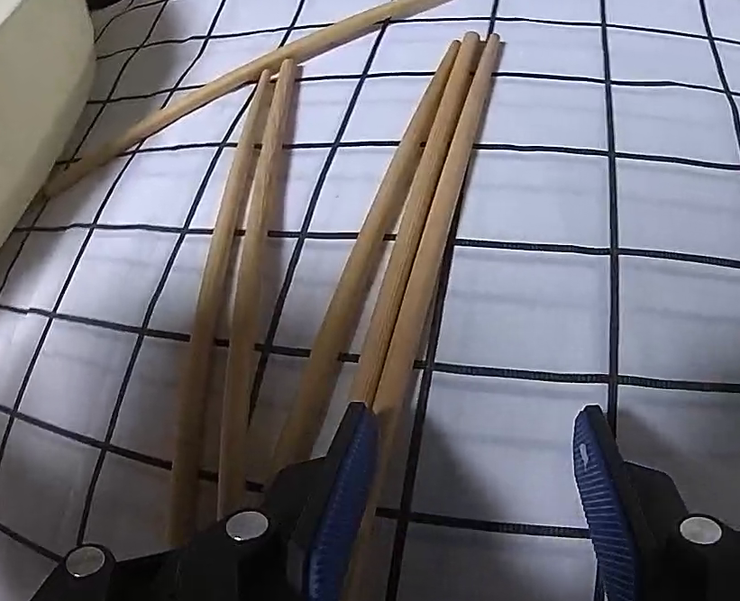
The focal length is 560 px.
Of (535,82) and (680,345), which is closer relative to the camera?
(680,345)

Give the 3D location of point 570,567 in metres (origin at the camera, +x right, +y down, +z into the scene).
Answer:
(0.043, 0.061, 0.109)

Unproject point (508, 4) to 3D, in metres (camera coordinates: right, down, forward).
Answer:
(0.056, -0.130, 0.213)

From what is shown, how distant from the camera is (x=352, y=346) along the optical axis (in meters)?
0.149

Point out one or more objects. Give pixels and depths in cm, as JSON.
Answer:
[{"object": "single", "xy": [292, 56], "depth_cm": 22.1}]

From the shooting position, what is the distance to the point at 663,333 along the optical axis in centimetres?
13.0

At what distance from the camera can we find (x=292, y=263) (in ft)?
0.556

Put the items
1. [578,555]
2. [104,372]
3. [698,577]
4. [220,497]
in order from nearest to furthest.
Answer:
1. [698,577]
2. [578,555]
3. [220,497]
4. [104,372]

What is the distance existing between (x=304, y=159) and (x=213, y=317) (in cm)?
6.5

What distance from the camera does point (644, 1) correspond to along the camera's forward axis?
0.645 feet

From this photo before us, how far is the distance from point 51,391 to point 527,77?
0.204 metres

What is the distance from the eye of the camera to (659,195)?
15.1 cm

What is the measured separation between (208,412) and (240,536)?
0.078m

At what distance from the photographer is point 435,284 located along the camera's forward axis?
0.153m

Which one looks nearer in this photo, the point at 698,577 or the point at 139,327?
the point at 698,577

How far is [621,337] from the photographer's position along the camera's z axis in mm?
133

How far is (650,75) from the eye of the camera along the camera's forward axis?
177 millimetres

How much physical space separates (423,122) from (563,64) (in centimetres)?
6.2
